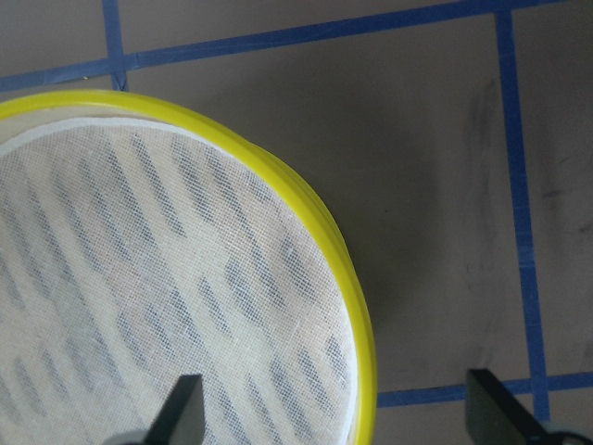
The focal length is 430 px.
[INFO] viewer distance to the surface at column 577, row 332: 10.4 inches
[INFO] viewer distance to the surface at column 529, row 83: 10.1 inches
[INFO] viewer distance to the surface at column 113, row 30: 10.7 inches
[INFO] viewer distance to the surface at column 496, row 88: 10.2 inches
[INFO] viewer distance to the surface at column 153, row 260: 7.5 inches
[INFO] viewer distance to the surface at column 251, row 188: 7.1 inches
